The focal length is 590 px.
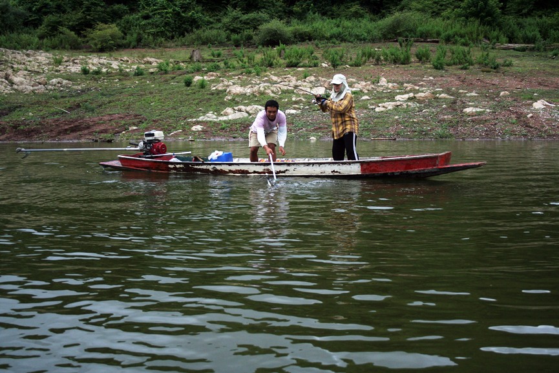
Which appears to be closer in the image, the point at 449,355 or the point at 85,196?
the point at 449,355

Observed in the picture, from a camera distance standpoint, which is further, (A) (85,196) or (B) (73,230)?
(A) (85,196)

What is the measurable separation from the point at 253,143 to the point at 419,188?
3.57 meters

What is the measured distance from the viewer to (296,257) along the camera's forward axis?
16.8ft

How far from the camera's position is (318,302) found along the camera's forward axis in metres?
3.94

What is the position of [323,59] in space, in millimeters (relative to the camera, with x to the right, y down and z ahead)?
(2159, -6223, 28750)

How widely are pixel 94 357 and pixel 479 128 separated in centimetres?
1843

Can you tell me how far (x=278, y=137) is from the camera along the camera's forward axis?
1098cm

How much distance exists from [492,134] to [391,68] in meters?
8.12

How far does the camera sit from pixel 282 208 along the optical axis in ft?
25.3

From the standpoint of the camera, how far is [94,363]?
3113mm

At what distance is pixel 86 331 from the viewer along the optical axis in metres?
3.53

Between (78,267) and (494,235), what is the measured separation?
12.9 ft

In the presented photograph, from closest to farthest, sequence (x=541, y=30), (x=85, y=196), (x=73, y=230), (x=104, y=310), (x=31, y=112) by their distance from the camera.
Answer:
(x=104, y=310) < (x=73, y=230) < (x=85, y=196) < (x=31, y=112) < (x=541, y=30)

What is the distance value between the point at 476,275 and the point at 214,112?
62.1 ft

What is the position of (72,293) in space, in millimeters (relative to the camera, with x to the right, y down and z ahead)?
(-1507, 777, 4266)

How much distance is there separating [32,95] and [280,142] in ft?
63.0

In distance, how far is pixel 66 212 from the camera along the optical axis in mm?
7582

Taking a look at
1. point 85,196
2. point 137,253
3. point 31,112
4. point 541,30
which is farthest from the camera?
point 541,30

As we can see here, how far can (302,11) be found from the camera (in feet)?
143

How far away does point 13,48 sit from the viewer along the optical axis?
32844 mm

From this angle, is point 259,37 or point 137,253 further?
point 259,37

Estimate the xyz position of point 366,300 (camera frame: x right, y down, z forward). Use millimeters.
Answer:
(585, 769, 3955)
